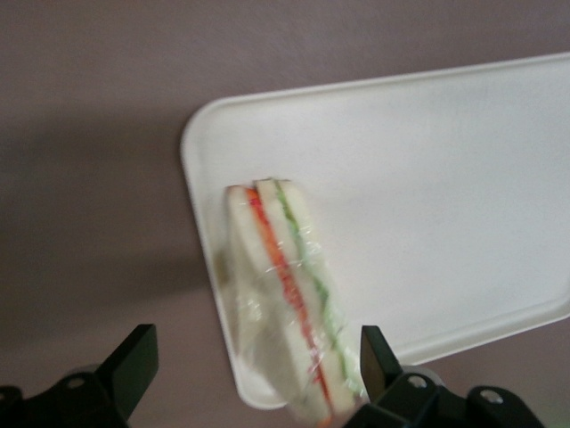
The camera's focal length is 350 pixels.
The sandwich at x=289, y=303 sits 20.6 centimeters from the camera.
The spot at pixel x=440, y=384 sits 10.4 centimeters from the camera.
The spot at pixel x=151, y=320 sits 26.5 centimeters from the camera.
